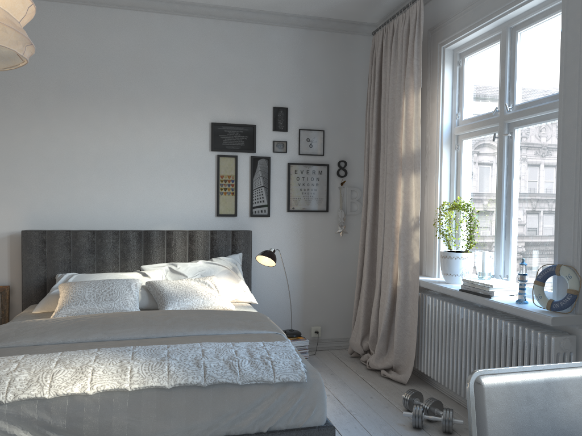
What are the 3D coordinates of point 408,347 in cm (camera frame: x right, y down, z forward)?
(83, 84, 355)

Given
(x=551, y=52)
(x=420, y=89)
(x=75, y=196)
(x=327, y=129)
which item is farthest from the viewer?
(x=327, y=129)

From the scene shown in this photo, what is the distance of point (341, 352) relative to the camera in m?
4.31

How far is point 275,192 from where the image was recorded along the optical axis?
4254 millimetres

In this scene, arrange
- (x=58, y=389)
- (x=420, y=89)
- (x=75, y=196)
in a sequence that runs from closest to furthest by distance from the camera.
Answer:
(x=58, y=389), (x=420, y=89), (x=75, y=196)

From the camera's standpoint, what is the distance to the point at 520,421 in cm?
136

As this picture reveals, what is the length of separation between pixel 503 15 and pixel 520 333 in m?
1.79

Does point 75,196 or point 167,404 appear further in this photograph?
point 75,196

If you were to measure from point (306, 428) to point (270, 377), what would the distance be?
27cm

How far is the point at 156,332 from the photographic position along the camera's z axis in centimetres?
264

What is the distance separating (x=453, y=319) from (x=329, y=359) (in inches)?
51.4

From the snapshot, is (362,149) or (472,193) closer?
(472,193)

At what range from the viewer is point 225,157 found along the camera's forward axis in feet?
13.5

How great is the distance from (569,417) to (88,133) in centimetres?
360

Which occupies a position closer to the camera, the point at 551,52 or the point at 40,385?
the point at 40,385

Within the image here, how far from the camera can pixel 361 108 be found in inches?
174

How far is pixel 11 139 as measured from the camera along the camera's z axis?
12.2 feet

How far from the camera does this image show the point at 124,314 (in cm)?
286

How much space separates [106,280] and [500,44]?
9.44 ft

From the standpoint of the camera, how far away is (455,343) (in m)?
3.09

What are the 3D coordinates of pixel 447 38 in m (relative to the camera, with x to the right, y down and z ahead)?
(1.05, -1.28, 3.41)

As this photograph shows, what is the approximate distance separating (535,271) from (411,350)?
107cm

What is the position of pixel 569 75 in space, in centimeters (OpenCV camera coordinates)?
(133, -72, 240)
